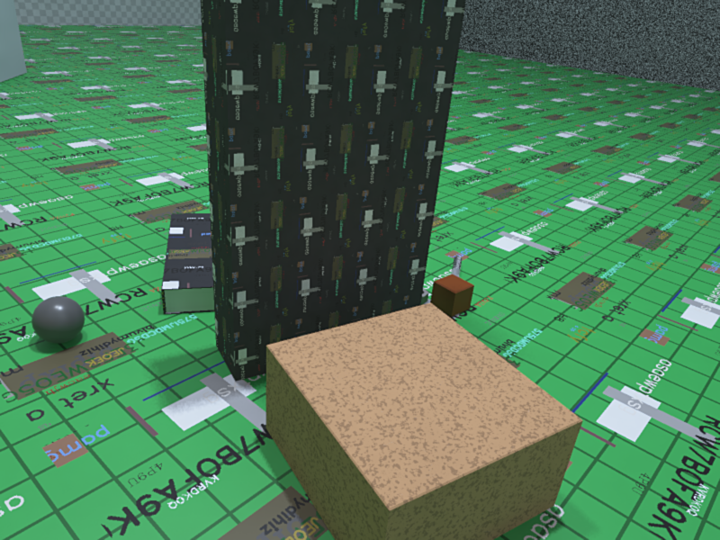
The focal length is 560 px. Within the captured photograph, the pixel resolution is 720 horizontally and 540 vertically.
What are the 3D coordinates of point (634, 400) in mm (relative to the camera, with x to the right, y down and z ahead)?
(231, 109, 474)

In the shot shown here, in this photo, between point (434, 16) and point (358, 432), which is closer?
point (358, 432)

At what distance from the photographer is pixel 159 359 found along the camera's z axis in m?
0.47

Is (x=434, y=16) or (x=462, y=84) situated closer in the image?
(x=434, y=16)

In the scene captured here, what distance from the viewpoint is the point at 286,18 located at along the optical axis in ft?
1.14

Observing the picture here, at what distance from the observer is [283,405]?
368 millimetres

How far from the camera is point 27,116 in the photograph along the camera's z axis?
1.13 metres

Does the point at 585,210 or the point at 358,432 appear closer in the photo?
the point at 358,432

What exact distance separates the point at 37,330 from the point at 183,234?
7.94 inches

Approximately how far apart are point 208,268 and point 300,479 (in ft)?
0.87

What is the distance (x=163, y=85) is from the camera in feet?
5.04

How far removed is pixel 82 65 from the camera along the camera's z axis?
5.625 feet

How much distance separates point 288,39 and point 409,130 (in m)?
0.12

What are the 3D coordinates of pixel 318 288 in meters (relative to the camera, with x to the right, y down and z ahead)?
(-0.034, 0.015, 0.453)

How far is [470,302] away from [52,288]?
1.377ft

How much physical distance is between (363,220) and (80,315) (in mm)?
252

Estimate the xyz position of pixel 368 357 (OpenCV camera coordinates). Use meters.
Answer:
(0.006, 0.058, 0.373)

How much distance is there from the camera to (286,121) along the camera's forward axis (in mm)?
378

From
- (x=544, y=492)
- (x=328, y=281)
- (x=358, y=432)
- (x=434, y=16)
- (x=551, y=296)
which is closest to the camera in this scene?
(x=358, y=432)

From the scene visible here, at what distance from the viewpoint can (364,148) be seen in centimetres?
41.7

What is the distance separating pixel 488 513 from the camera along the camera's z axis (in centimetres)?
32.2

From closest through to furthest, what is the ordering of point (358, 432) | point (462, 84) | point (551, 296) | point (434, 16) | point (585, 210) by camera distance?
1. point (358, 432)
2. point (434, 16)
3. point (551, 296)
4. point (585, 210)
5. point (462, 84)

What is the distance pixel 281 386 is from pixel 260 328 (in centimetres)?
8.7
